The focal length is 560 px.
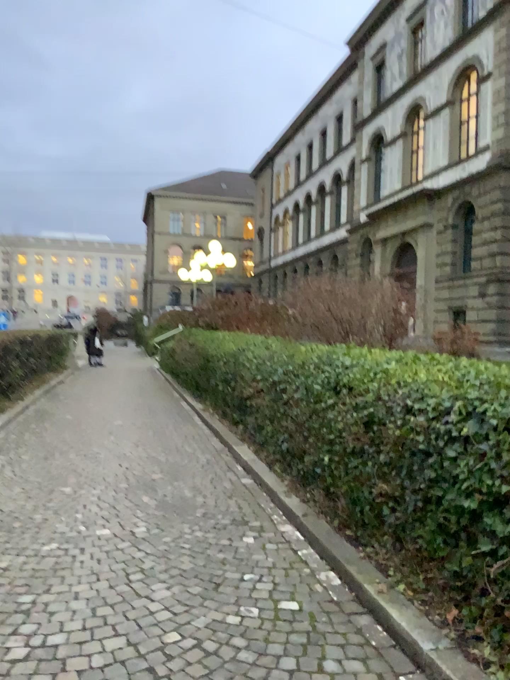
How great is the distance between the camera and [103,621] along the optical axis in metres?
2.75

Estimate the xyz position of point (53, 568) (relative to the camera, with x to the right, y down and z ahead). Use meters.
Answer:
(-1.20, 1.40, 3.35)

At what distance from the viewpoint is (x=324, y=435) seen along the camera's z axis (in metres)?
4.50

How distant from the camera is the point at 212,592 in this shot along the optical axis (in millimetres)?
3037

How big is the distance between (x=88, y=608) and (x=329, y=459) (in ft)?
7.00

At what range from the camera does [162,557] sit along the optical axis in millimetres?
3479

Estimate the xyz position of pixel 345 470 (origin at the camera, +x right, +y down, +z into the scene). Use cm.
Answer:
(66, 100, 407)

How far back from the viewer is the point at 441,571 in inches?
113

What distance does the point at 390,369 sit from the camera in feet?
13.3

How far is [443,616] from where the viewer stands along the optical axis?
2.66 meters

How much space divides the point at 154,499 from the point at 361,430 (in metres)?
1.86

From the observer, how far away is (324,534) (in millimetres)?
3762

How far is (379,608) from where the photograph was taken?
285cm

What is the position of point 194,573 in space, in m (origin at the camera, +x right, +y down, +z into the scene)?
(-0.35, 1.40, 3.26)

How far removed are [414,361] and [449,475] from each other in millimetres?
1355

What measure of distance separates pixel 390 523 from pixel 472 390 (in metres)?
0.96
